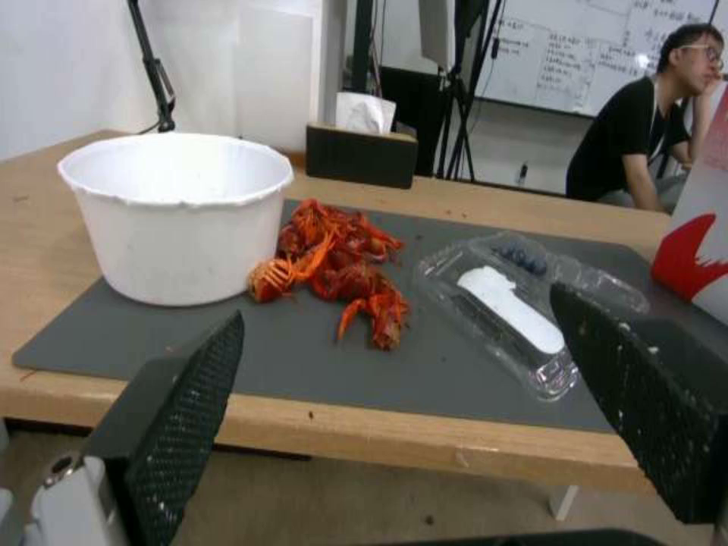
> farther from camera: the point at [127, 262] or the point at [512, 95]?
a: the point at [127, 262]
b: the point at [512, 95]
b: the point at [512, 95]
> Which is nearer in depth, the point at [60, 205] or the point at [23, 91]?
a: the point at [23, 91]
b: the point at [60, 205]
b: the point at [60, 205]
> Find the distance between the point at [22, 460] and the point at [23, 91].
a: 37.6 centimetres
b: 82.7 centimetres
b: 82.7 centimetres
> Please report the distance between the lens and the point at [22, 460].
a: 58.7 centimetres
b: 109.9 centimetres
b: 109.9 centimetres
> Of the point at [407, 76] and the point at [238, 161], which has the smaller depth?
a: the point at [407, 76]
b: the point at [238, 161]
b: the point at [238, 161]
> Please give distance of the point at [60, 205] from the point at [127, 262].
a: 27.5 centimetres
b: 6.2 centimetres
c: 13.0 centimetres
a: 27.5 centimetres
